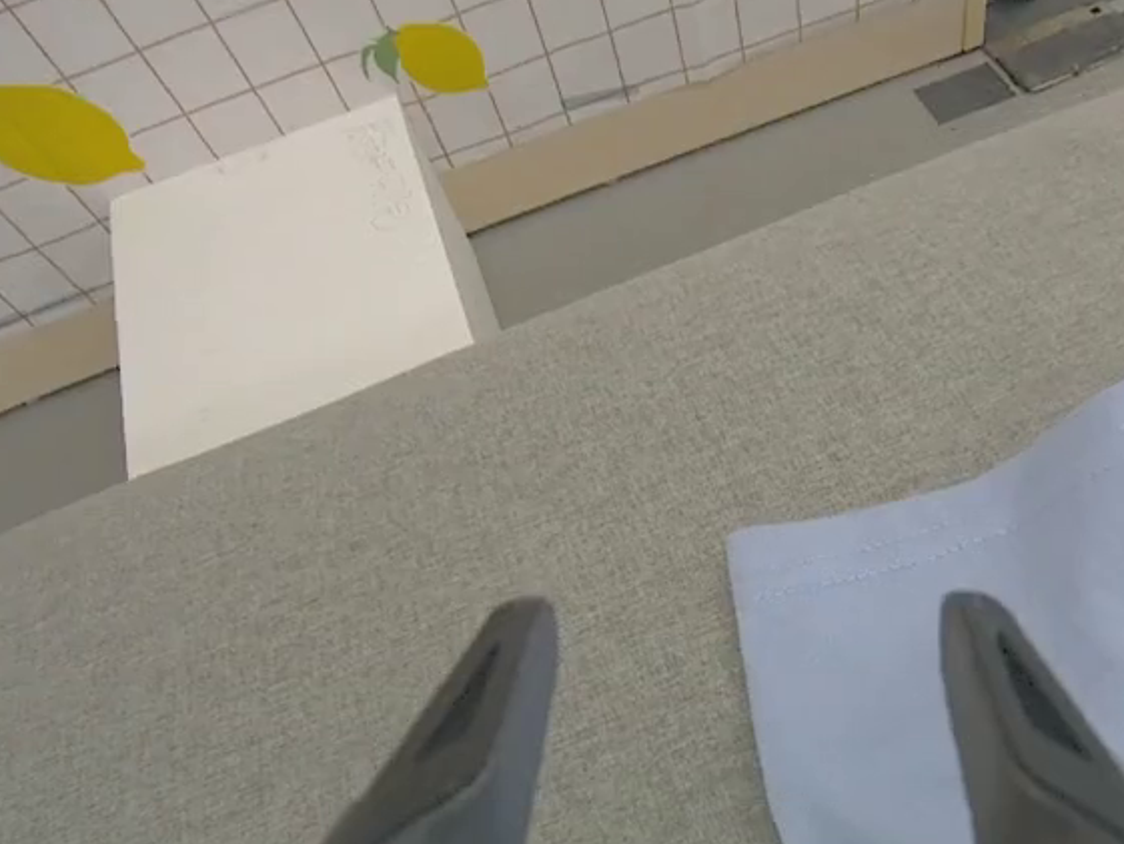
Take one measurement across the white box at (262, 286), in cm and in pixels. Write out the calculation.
True size ~ 22.1 cm
Edges: (119, 340), (451, 216)
Apparent size = sqrt((451 - 119)**2 + (340 - 216)**2) = 354 px
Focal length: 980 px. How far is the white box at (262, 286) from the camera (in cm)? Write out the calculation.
Depth = focal length * true size / apparent size = 980 * 22.1 / 354 = 61.2 cm
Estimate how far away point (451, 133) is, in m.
0.687
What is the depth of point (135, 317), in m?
0.610
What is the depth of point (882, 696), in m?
0.206
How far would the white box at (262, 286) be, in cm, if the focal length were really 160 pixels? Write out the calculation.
Depth = focal length * true size / apparent size = 160 * 22.1 / 354 = 10.0 cm
